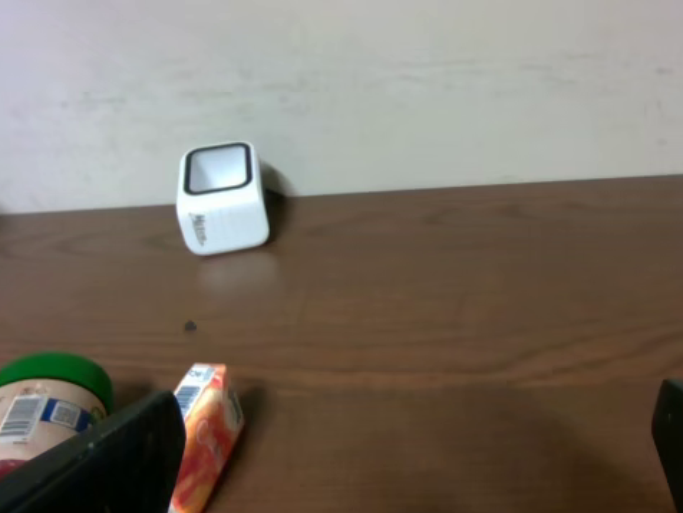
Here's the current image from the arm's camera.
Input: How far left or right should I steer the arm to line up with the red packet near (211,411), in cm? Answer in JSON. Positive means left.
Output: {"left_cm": 10.9}
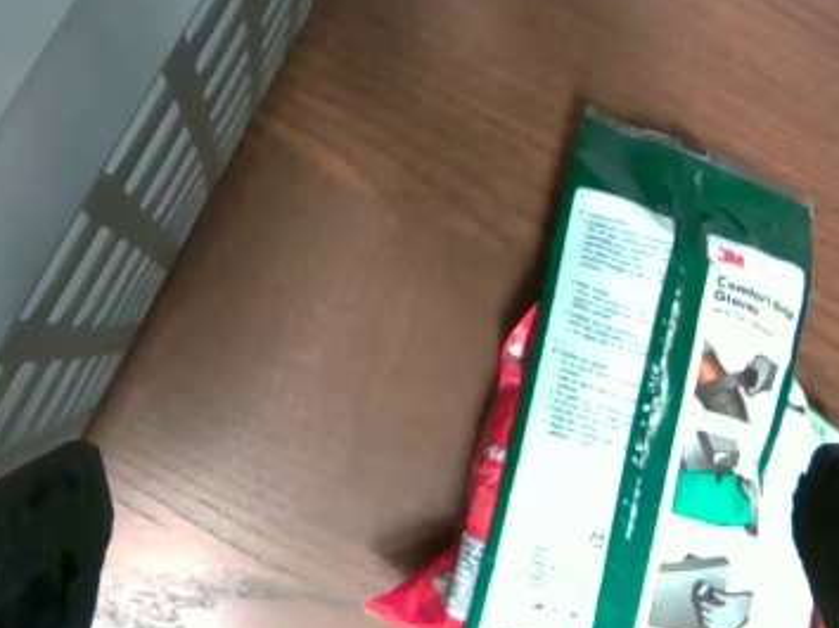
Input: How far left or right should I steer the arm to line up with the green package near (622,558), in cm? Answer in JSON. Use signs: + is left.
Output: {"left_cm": -7.6}
